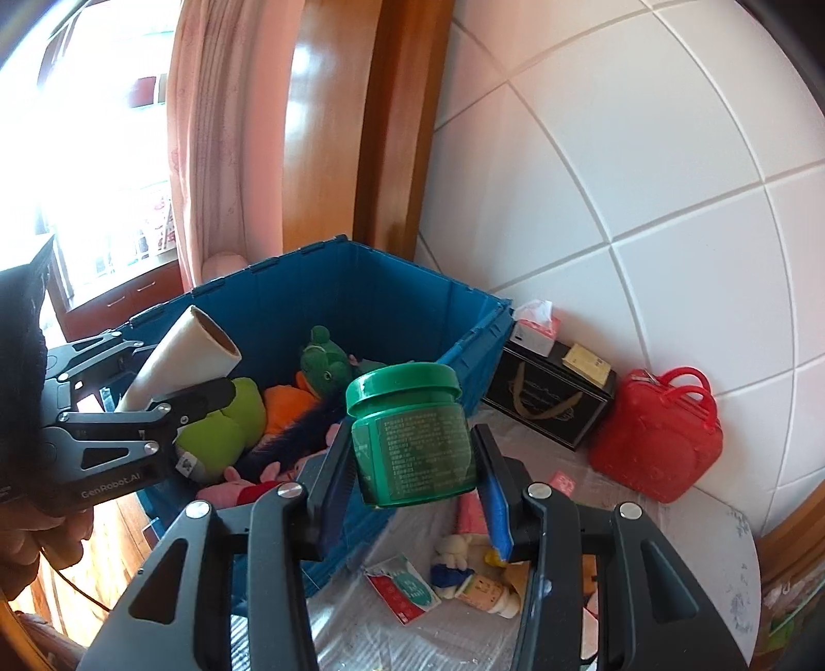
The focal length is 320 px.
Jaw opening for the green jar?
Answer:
The real-world width of the green jar is close to 1.4 inches.
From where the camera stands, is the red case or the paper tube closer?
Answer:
Out of the red case and the paper tube, closest to the camera is the paper tube.
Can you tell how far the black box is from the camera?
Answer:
From the viewpoint of this photo, the black box is 23.9 inches away.
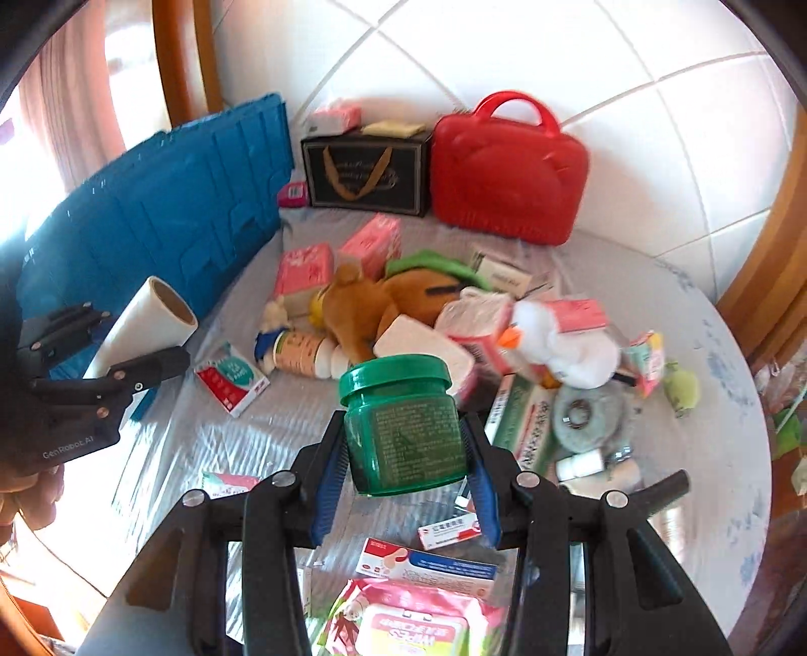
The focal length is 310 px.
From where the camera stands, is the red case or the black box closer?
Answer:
Out of the red case and the black box, closest to the camera is the red case.
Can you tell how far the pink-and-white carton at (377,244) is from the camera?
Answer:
From the viewpoint of this photo, the pink-and-white carton at (377,244) is 17.3 inches away.
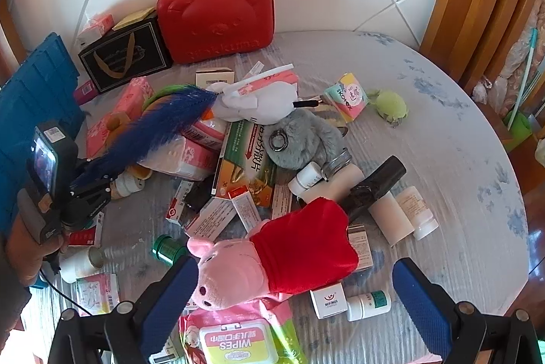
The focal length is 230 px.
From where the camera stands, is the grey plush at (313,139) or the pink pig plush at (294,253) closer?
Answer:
Out of the grey plush at (313,139) and the pink pig plush at (294,253), closest to the camera is the pink pig plush.
